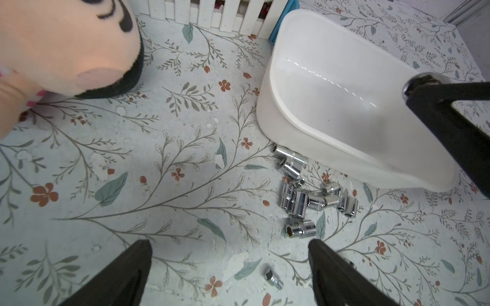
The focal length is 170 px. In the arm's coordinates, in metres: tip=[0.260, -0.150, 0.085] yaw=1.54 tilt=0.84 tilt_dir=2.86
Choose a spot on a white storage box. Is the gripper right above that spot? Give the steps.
White storage box: at (331, 92)
Spot straight below the gripper: (212, 234)
Gap right in the picture ≈ 0.176 m
Gap up in the picture ≈ 0.180 m
Picture right, in the arm's axes = (cos(yaw), sin(yaw)) = (cos(1.54), sin(1.54)) = (0.031, 1.000)
Picture up, in the arm's axes = (-sin(yaw), cos(yaw)) = (-1.000, 0.031)
Move = gap right × picture right + gap up × picture up = 0.176 × (0.031, 1.000) + 0.180 × (-1.000, 0.031) = (-0.175, 0.182) m
Target = tip + move = (0.260, -0.150) + (-0.175, 0.182) = (0.085, 0.032) m
Distance to move = √((-0.175)² + 0.182²) = 0.252 m
Lined up (within 0.02 m)? 0.252 ≥ 0.02, so no
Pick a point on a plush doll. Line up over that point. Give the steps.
Plush doll: at (66, 47)
Spot straight below the gripper: (212, 234)
Gap right in the picture ≈ -0.105 m
Gap up in the picture ≈ 0.108 m
Picture right, in the arm's axes = (cos(yaw), sin(yaw)) = (cos(1.54), sin(1.54)) = (0.031, 1.000)
Picture up, in the arm's axes = (-sin(yaw), cos(yaw)) = (-1.000, 0.031)
Move = gap right × picture right + gap up × picture up = -0.105 × (0.031, 1.000) + 0.108 × (-1.000, 0.031) = (-0.111, -0.102) m
Target = tip + move = (0.260, -0.150) + (-0.111, -0.102) = (0.149, -0.252) m
Distance to move = √((-0.111)² + (-0.102)²) = 0.151 m
Lined up before the move (within 0.02 m)? 0.151 ≥ 0.02, so no
